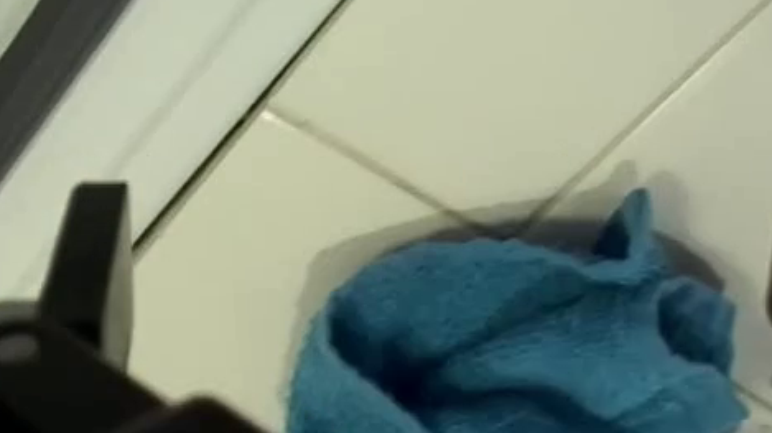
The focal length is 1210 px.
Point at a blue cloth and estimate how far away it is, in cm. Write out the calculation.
Pixel: (514, 363)
Edge pixels: (294, 373), (731, 325)
Size in the image = √((731 - 294)² + (373 - 325)²) = 440 px
Physical size ≈ 12.1 cm
Distance from the camera = focal length · physical size / size in the image = 1210 · 12.1 / 440 = 33.3 cm
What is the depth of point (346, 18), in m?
0.306
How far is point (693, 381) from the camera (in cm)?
31.5
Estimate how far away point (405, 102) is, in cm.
31.7
